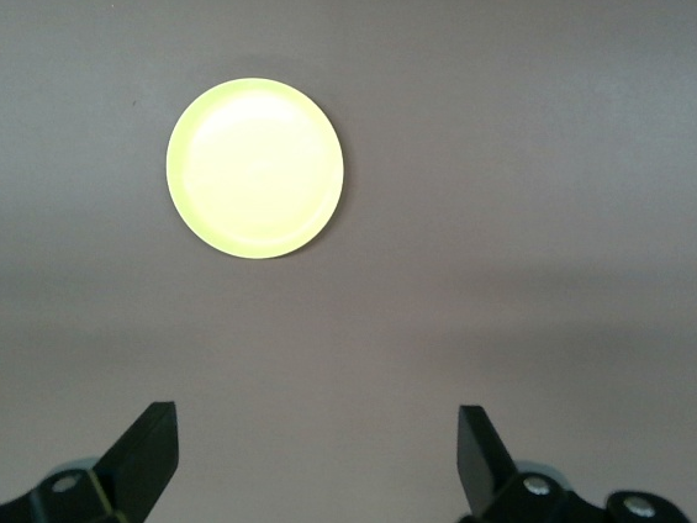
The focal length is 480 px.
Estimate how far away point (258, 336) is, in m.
0.53
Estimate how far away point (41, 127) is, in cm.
50.8
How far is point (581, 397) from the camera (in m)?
0.53
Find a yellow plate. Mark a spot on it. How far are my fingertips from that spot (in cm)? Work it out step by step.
Where the fingertips would meet: pixel (323, 417), depth ≈ 16.4 cm
Yellow plate: pixel (254, 164), depth ≈ 50.3 cm
Ahead = object depth - fingertip depth = 50.3 - 16.4 = 33.9 cm
Right of the fingertips ≈ -9.5 cm
Down from the fingertips ≈ -14.3 cm
Distance = √(ahead² + right² + down²) = √(33.9² + (-9.5)² + (-14.3)²) = 38.0 cm
